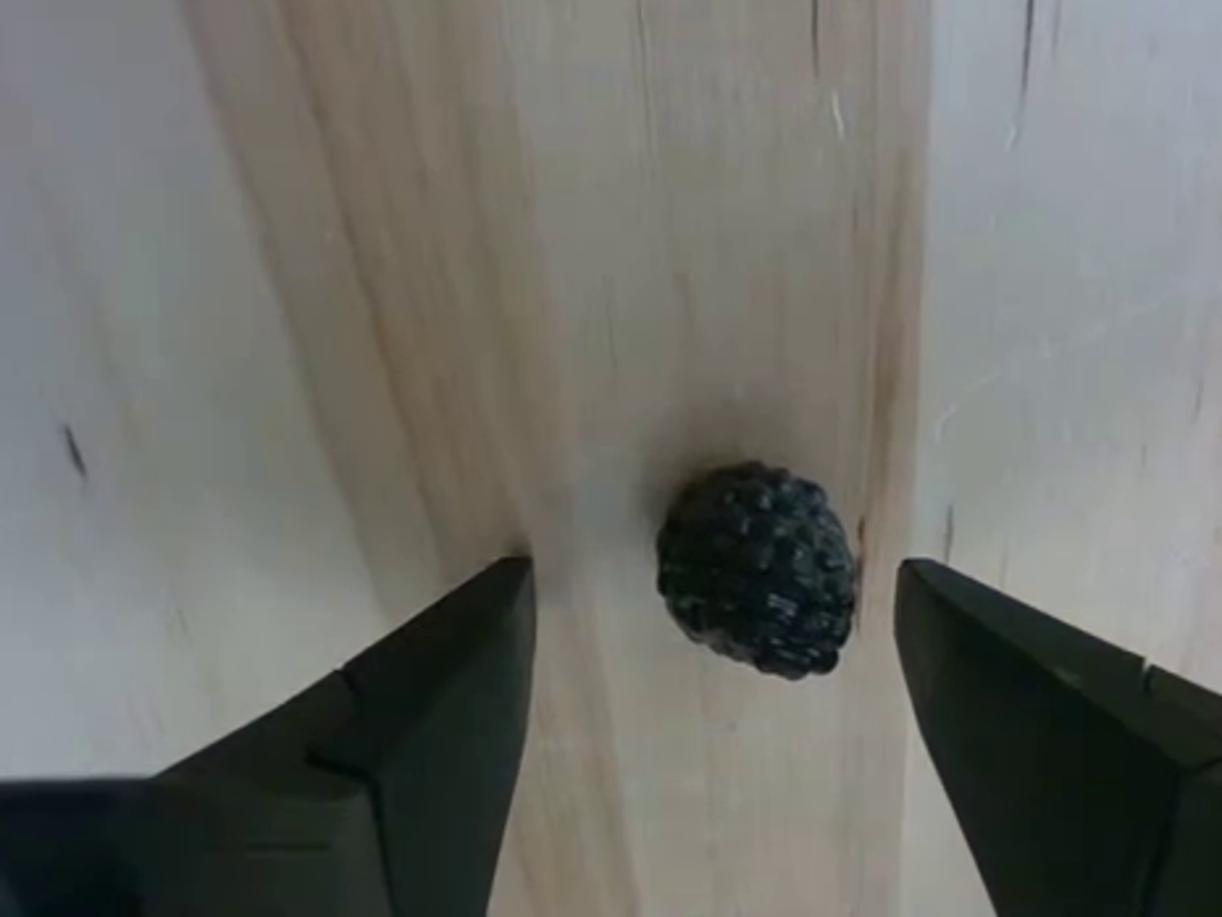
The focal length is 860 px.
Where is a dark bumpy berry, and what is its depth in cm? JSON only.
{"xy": [752, 545], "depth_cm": 9.3}
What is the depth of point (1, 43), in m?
0.078
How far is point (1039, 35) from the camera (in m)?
0.090
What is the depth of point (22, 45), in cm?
7.8
